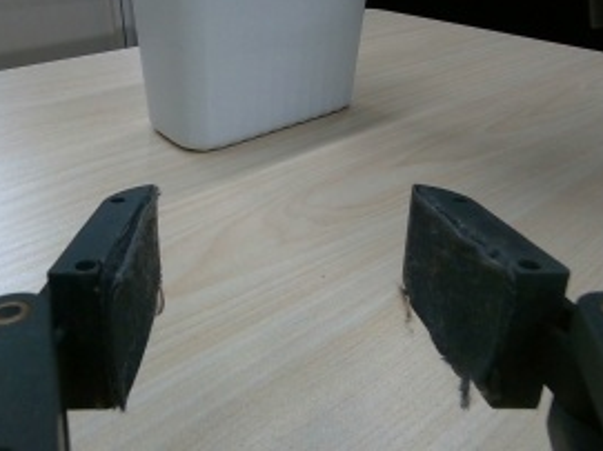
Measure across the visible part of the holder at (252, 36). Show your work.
Actual size ≈ 14.5 cm
Edge pixels: (138, 50), (362, 17)
Apparent size = √((362 − 138)² + (50 − 17)²) = 226 px
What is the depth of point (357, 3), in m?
0.306
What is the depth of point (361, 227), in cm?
22.7
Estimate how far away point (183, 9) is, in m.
0.247
